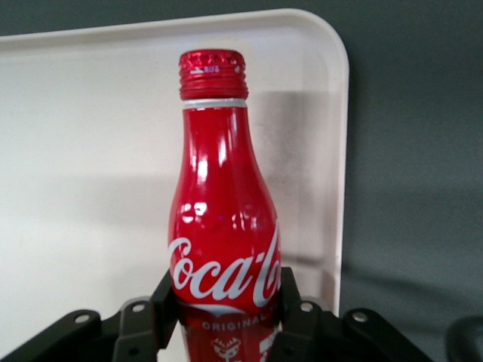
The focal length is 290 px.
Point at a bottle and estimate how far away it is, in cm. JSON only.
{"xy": [223, 245], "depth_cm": 10.6}
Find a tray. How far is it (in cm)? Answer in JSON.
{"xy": [91, 132], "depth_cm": 21.0}
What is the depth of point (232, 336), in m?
0.115
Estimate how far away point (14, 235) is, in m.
0.229
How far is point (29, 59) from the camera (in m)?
0.218
